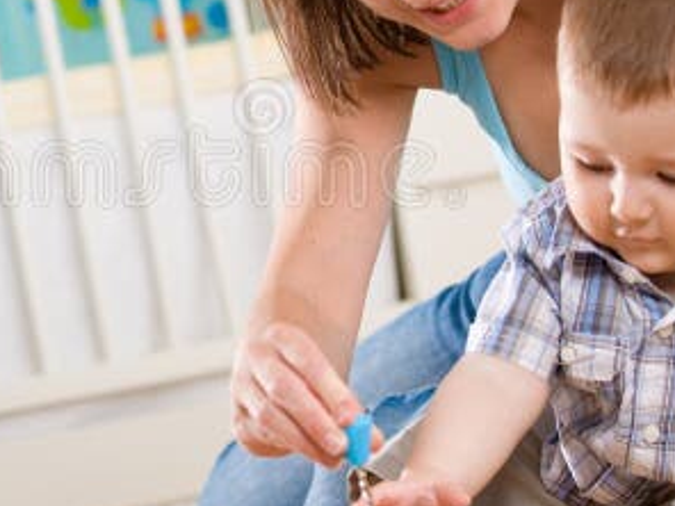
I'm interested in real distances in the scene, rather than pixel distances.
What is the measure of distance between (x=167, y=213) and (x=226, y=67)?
171 millimetres

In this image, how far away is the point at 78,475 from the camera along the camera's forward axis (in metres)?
2.21

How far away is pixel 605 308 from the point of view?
1127 mm

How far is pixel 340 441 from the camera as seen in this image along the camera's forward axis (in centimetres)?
103

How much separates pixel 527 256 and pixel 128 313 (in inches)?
44.8

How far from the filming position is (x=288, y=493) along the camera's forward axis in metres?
1.52

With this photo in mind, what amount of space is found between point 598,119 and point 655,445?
20 cm

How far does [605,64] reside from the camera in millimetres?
1041

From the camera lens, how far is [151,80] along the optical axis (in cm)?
223

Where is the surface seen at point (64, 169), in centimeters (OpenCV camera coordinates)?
(-29, -9, 218)

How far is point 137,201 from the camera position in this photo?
221 centimetres

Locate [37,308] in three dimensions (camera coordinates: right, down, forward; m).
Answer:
(-0.32, 0.06, 2.19)

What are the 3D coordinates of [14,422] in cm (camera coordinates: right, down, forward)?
(-35, 18, 221)

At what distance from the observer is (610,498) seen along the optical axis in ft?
3.94

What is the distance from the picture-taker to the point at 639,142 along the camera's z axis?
1050 millimetres

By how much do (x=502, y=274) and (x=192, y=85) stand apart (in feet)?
3.60

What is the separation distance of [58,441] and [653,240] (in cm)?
122
